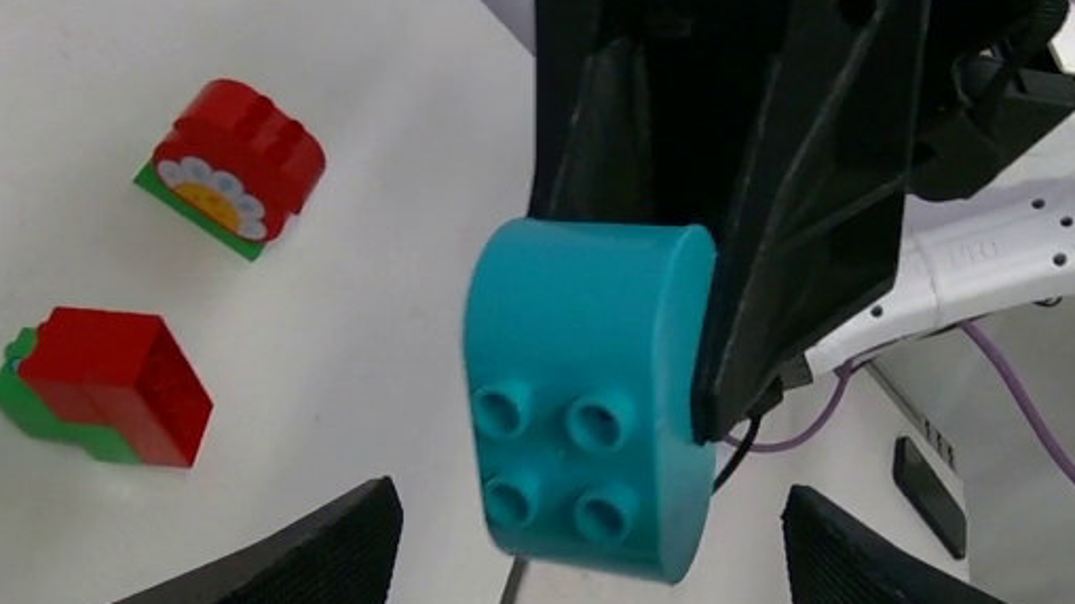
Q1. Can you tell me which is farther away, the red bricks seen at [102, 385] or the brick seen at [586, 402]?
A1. It would be the red bricks.

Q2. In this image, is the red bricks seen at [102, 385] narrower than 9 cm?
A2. yes

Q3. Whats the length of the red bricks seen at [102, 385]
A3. It's about 6.9 cm long.

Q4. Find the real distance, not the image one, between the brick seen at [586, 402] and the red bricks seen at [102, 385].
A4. Looks like 24.0 cm.

